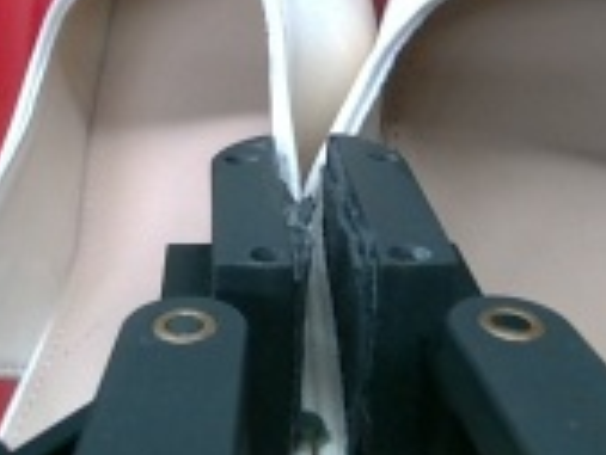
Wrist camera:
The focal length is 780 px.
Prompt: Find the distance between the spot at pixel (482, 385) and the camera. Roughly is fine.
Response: 7 centimeters

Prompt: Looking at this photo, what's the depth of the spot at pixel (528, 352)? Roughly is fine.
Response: 7 centimeters

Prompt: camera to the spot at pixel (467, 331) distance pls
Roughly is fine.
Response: 7 centimeters

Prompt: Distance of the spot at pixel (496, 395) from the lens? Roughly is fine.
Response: 7 centimeters

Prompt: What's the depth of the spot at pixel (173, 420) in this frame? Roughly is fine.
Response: 6 centimeters

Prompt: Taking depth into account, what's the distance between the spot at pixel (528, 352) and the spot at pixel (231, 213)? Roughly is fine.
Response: 4 centimeters

